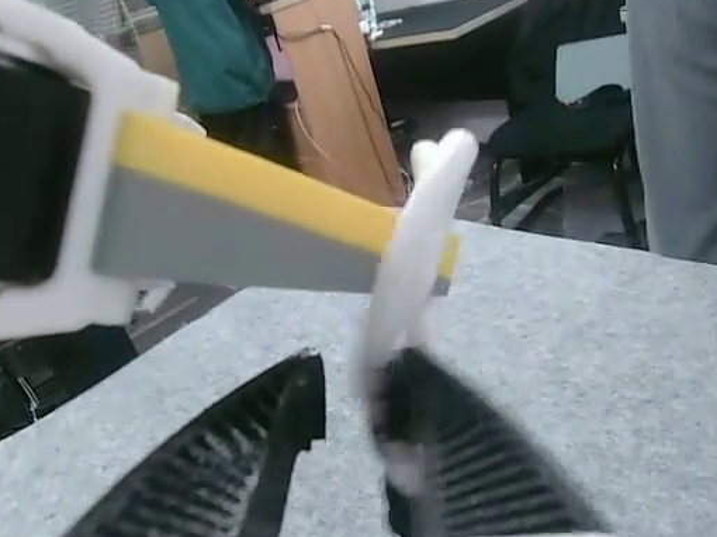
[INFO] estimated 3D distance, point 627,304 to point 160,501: 50.4 cm
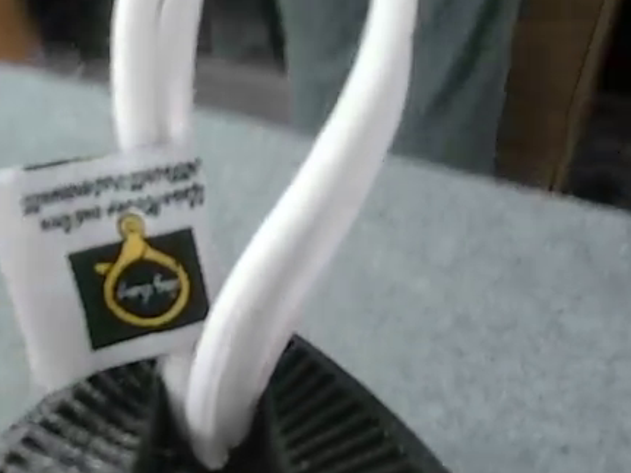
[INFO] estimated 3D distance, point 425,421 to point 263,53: 159.6 cm
